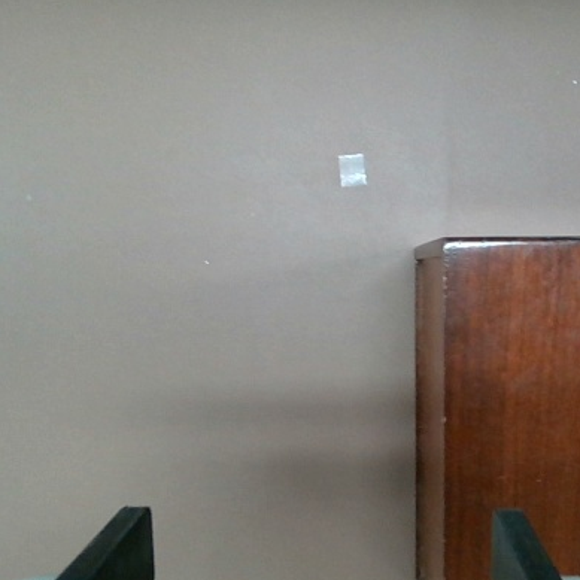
> Is the small white tag at a distance of less than 20cm from the tips of the gripper fingers?
no
